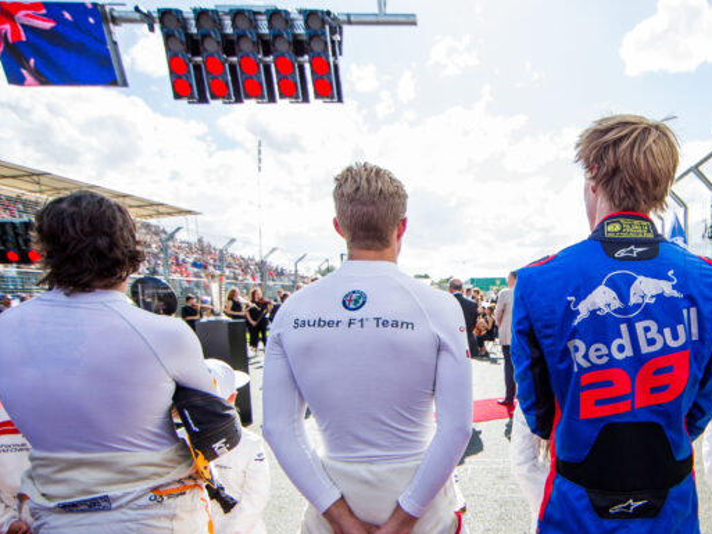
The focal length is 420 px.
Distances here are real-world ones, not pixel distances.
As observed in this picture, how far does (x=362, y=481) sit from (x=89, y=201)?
1193 mm

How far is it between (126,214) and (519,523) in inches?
120

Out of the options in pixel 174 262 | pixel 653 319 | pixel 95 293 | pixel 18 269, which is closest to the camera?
pixel 653 319

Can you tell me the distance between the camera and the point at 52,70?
5337 mm

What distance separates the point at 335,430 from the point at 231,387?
125cm

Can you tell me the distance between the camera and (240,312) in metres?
10.1

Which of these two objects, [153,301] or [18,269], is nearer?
[153,301]

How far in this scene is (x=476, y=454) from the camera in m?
4.07

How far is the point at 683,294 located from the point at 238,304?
9894 mm

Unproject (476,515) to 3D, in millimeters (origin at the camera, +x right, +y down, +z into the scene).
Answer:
(871, 1789, 2981)

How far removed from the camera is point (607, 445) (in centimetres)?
105

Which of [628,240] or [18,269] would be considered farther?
[18,269]

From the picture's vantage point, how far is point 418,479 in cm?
117

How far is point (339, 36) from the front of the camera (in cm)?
555

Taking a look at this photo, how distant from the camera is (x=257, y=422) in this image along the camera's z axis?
5306 mm

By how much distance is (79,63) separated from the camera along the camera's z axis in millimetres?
5341

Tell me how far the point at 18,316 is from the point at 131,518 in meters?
0.66

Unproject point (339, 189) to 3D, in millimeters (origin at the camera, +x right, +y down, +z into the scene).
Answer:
(-51, -243, 1307)

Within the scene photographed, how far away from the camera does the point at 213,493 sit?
1548 mm

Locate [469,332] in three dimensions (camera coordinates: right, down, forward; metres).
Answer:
(2.05, 1.17, 7.43)

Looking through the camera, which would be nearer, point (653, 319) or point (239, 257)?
point (653, 319)

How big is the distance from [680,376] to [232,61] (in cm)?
615

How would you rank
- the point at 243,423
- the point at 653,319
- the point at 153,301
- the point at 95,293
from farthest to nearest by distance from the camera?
the point at 243,423 > the point at 153,301 > the point at 95,293 > the point at 653,319
